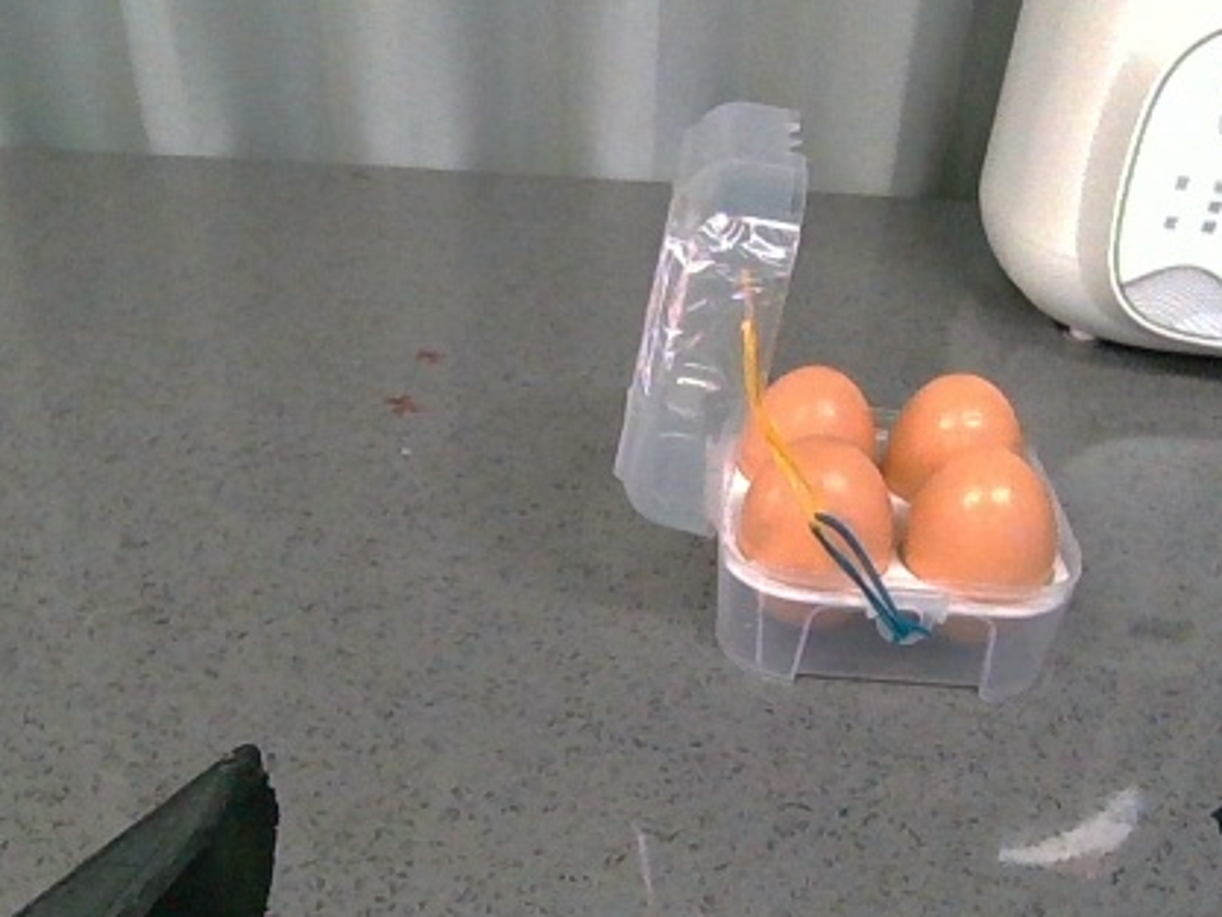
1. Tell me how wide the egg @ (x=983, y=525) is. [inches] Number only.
1.5
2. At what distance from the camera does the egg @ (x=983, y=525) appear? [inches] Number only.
12.0
